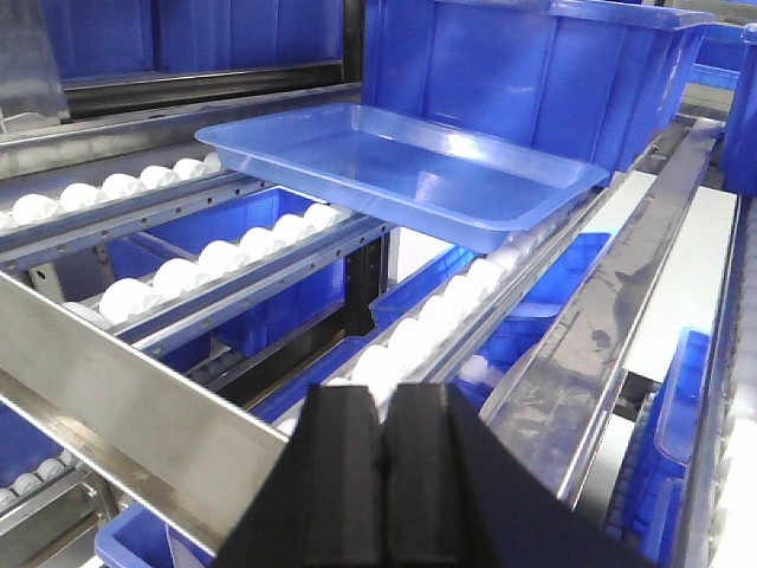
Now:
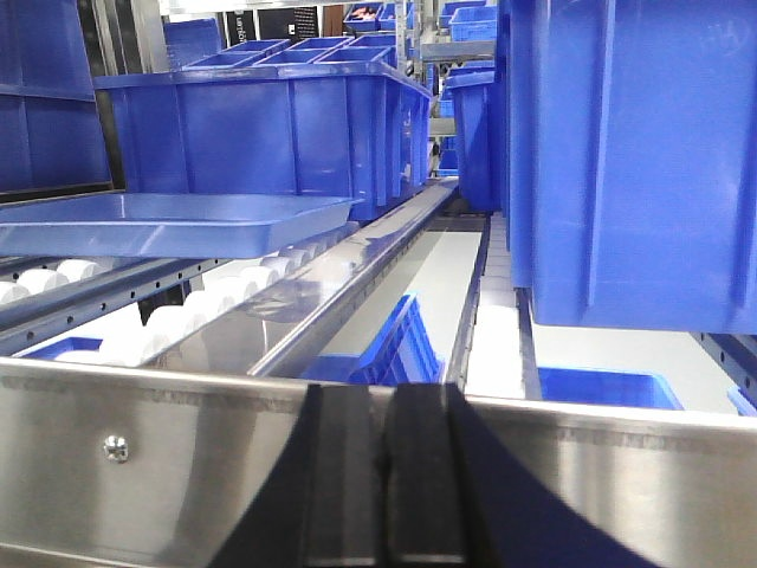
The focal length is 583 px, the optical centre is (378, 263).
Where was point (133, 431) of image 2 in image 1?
hidden
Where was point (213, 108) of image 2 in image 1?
[466, 32]
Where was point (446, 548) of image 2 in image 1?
on the gripper
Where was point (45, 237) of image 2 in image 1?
[298, 177]
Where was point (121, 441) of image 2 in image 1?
hidden
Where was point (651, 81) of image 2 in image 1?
out of view
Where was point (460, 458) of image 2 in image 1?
on the gripper
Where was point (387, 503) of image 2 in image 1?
on the gripper
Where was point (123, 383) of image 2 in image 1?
hidden
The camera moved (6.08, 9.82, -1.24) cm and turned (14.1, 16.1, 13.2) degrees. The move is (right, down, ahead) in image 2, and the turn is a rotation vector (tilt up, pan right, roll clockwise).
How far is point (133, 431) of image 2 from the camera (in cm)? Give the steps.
Match in image 1: hidden, so can't triangulate
Depth: about 21.0 cm
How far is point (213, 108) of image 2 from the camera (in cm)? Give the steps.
Match in image 1: (466, 32)
Lens distortion: small
With the camera's turn undone = (466, 32) rotated by (-14.1, -16.1, -13.2) degrees = (265, 190)
Disparity in y = 190 - 108 = 82 px
Pixels from centre = 190 - 263 = -73 px
Depth = (focal length * move down - pixels from centre * move ahead) / disparity = (583 * 9.82 - (-73) * (-1.24)) / 82 = (5725.06 - 90.52) / 82 = 5634.54 / 82 = 68.7 cm
